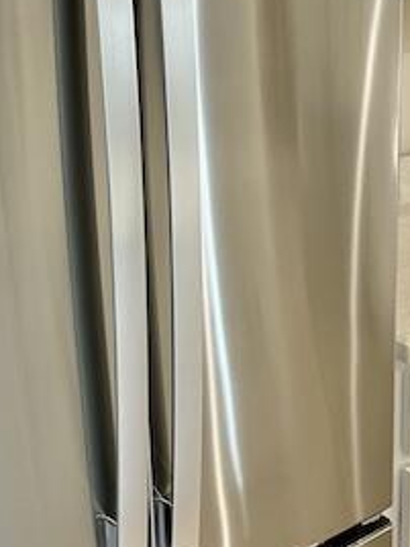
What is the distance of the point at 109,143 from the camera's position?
995 mm

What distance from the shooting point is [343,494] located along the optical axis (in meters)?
1.37

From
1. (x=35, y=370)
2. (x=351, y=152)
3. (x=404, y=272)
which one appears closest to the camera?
(x=35, y=370)

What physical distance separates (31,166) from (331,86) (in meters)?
0.39

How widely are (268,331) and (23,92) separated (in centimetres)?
41

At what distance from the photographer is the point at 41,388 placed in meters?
1.03

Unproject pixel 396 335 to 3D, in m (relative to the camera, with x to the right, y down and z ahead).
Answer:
(0.26, 0.09, 1.50)

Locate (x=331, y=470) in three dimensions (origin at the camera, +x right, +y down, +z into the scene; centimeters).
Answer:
(15, 24, 134)

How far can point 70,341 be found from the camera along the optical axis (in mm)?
1042

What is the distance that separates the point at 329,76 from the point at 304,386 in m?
0.36

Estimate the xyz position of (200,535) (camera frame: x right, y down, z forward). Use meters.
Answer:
(0.00, 0.29, 1.21)

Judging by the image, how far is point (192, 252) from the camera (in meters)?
1.08

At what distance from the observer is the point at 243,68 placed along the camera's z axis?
44.0 inches

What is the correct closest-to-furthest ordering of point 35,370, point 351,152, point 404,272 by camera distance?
1. point 35,370
2. point 351,152
3. point 404,272

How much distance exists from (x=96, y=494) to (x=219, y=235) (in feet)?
0.97

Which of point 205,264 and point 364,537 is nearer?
point 205,264

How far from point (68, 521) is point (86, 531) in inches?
1.1

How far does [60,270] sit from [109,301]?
0.20 feet

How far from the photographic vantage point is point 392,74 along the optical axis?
1286mm

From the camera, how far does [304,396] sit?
128cm

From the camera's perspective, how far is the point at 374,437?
4.56 feet

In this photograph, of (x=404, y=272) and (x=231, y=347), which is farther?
(x=404, y=272)

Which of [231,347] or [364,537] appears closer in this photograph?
[231,347]
